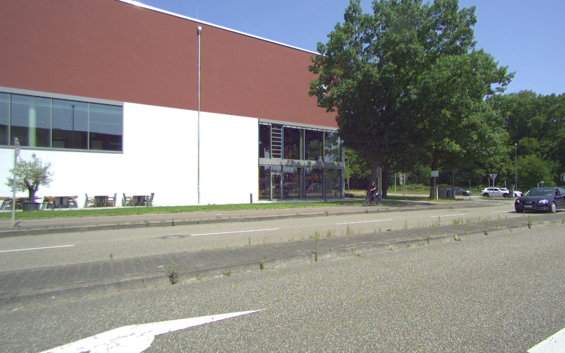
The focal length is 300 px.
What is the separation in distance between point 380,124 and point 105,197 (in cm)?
2035

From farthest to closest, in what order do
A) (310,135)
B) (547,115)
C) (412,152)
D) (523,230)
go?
(547,115), (412,152), (310,135), (523,230)

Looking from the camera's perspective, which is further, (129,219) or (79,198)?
(79,198)

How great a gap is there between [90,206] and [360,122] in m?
18.5

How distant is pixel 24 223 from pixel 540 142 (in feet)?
306

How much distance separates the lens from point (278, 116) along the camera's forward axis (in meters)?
28.4

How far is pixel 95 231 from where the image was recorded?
33.5 feet

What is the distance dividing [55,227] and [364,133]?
19.9m

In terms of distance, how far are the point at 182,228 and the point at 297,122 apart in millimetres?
20566

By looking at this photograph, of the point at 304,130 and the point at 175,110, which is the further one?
the point at 304,130

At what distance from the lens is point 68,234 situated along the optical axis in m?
9.76

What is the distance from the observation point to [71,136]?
105ft

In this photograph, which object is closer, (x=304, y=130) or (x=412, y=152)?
(x=304, y=130)

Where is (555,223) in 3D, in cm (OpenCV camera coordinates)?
(926, 154, 1008)

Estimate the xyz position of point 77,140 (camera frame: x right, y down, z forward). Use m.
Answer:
(-21.72, -3.69, 32.37)

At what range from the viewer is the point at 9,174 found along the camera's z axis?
18915 millimetres

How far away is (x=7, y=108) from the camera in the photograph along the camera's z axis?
18828 millimetres

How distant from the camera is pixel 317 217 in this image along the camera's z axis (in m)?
13.9

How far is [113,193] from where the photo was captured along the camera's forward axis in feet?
70.6

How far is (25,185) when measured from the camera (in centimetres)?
1635

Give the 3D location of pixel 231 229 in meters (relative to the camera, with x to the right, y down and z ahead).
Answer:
(-1.74, 1.71, 10.27)

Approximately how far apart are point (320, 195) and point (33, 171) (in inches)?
891

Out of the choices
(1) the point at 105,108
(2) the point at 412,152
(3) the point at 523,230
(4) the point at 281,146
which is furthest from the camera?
(2) the point at 412,152
